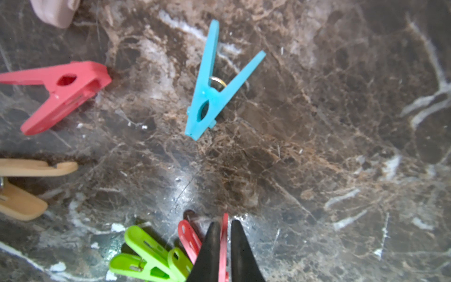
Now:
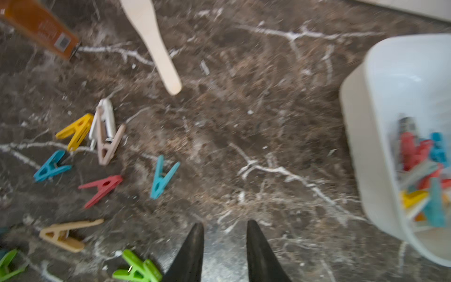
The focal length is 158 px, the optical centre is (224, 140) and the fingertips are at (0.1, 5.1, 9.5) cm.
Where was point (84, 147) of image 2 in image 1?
out of view
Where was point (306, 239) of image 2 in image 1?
out of view
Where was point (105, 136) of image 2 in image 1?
out of view
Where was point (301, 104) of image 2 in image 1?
out of view
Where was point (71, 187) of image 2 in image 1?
out of view
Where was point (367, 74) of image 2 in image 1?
out of view
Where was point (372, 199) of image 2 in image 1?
out of view
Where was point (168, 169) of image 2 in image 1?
[230, 71]
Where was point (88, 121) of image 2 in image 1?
out of view
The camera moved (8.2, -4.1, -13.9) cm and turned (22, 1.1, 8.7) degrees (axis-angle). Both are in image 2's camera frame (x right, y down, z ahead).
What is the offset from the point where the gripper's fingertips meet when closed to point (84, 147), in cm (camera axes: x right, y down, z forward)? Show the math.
In image 1: out of view, so can't triangulate
Depth ≈ 24.2 cm
Right of the camera = (x − centre x) × depth ÷ focal length = (84 − 224) × 24.2 ÷ 158 = -21.4 cm
Down from the camera = (y − centre y) × depth ÷ focal length = (147 − 140) × 24.2 ÷ 158 = 1.1 cm
Offset = (right, down, depth) − fingertips = (-21.4, 1.1, 24.2) − (0.1, 5.1, 9.5) = (-21.5, -4.0, 14.7) cm
Between the fingers? no
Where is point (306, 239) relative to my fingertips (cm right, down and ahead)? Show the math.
In image 1: out of view, so can't triangulate
Depth ≈ 21.9 cm
Right of the camera ≈ 11.4 cm
Down from the camera ≈ 12.9 cm
Offset = (right, down, depth) − fingertips = (11.4, 12.9, 21.9) − (0.1, 5.1, 9.5) = (11.3, 7.8, 12.4) cm
Between the fingers? no
